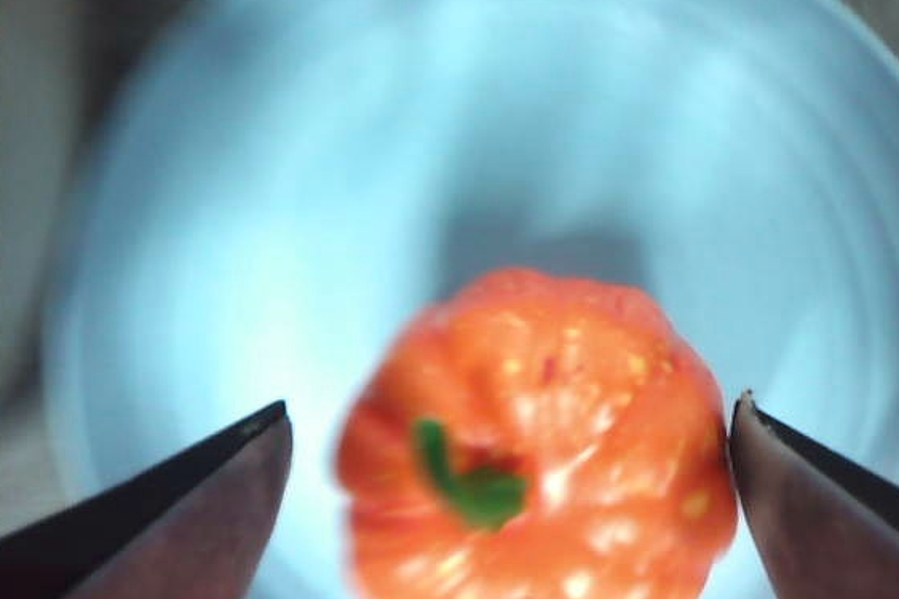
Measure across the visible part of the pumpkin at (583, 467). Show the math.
Real size ≈ 7.0 cm
Edge pixels: (334, 467), (725, 467)
Apparent size = 725 - 334 = 391 px
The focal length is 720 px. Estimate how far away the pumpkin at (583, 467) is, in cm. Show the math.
Distance = focal length × real size / apparent size = 720 × 7.0 / 391 = 12.9 cm
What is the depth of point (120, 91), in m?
0.175
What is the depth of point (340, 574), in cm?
18.5
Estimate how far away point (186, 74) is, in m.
0.155
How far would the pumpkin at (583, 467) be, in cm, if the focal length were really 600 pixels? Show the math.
Distance = focal length × real size / apparent size = 600 × 7.0 / 391 = 10.7 cm
